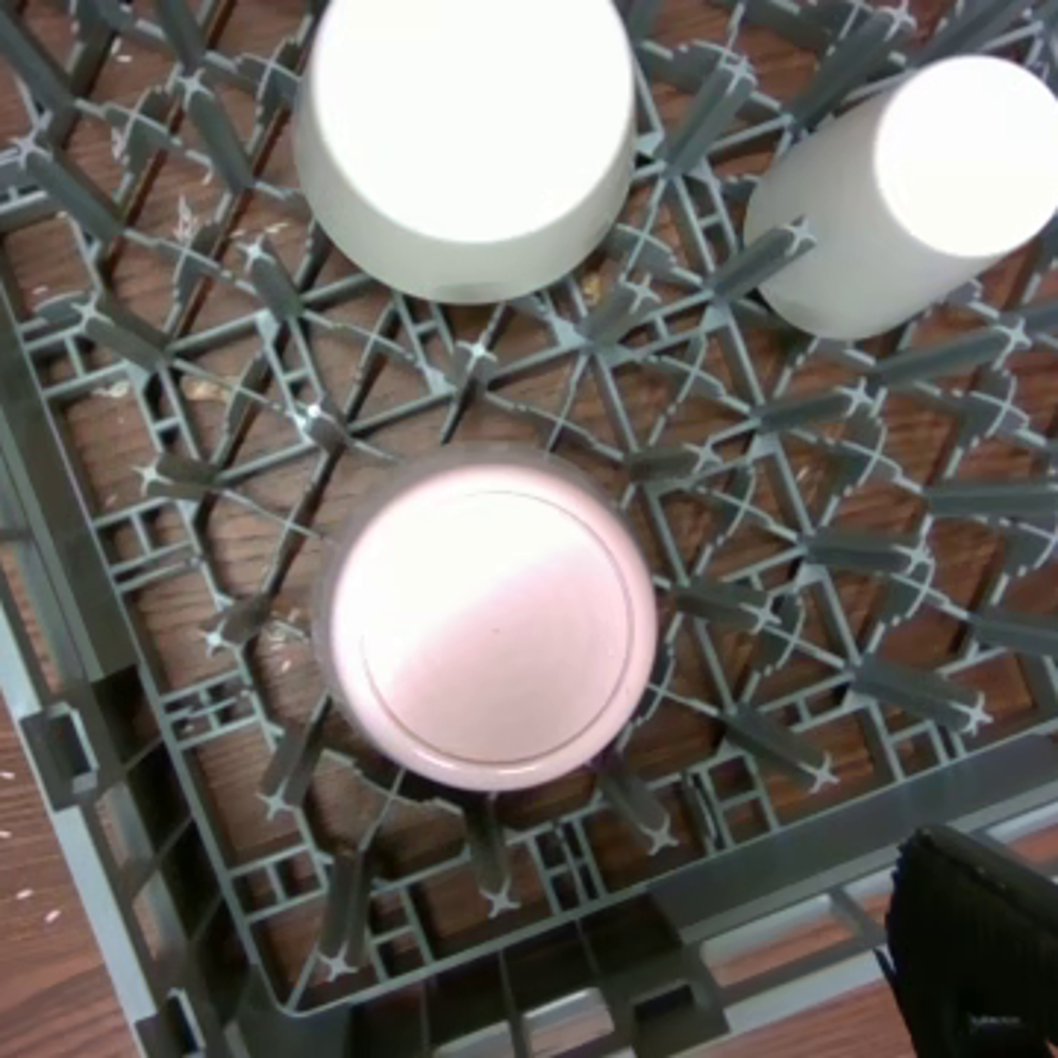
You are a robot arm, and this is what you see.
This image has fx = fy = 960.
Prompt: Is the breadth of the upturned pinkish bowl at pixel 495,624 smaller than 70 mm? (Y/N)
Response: N.

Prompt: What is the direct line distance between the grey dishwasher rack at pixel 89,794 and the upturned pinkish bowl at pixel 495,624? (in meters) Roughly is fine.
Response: 0.13 m.

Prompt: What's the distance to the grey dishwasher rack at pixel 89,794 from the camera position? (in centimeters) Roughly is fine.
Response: 29 cm.

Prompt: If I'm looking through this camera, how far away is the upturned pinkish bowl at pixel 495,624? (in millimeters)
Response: 283 mm.

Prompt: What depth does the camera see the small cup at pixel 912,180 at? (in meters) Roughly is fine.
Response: 0.26 m.

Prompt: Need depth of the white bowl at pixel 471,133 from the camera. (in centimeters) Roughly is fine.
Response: 28 cm.

